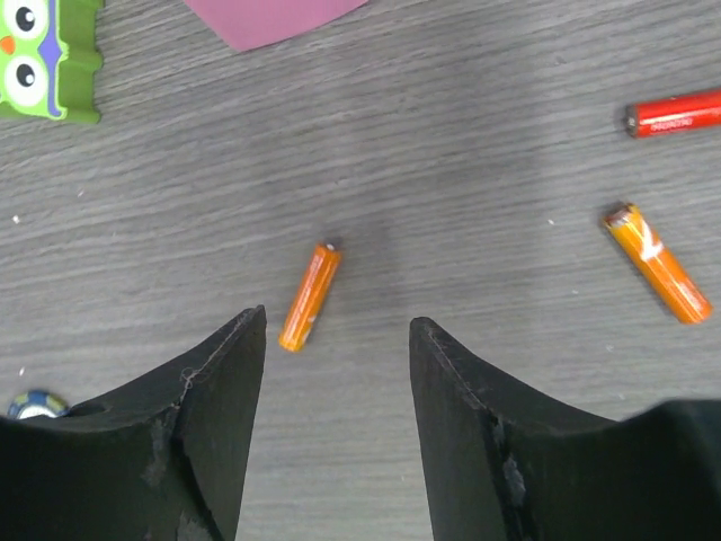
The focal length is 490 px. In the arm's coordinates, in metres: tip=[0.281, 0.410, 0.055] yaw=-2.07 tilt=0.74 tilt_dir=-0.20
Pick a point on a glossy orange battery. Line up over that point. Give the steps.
Glossy orange battery: at (639, 241)
Going straight down, the gripper lands at: (362, 299)
Error right in the image ≈ 0.090 m
Error up in the image ≈ 0.026 m
Image right, in the arm's axes = (cos(yaw), sin(yaw)) = (cos(-2.07), sin(-2.07)) = (-0.479, -0.878)
Image up, in the arm's axes = (-sin(yaw), cos(yaw)) = (0.878, -0.479)
Move = error right * image right + error up * image up = 0.090 * (-0.479, -0.878) + 0.026 * (0.878, -0.479) = (-0.020, -0.091) m
Target = tip + move = (0.281, 0.410) + (-0.020, -0.091) = (0.261, 0.319) m
Length of the move = sqrt((-0.020)^2 + (-0.091)^2) = 0.093 m
Lined up before moving (within 0.02 m)? 0.093 >= 0.02, so no
